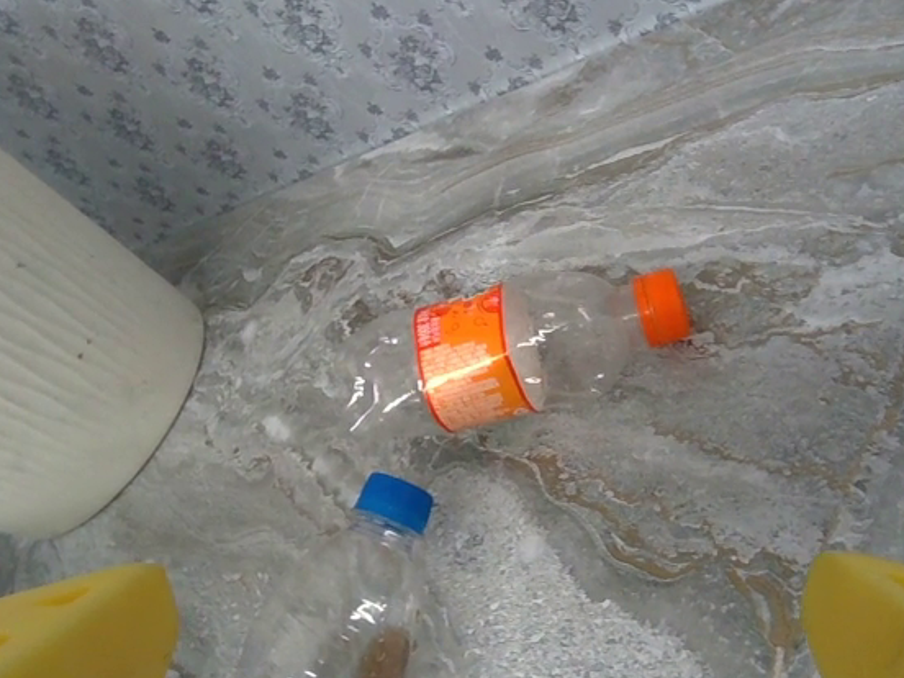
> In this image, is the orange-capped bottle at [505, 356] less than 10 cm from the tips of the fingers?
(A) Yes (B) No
(B) No
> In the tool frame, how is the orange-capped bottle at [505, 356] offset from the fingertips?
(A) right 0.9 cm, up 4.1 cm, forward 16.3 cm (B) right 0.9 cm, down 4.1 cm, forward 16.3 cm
(B) right 0.9 cm, down 4.1 cm, forward 16.3 cm
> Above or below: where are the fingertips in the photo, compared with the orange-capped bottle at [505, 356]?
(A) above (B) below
(B) below
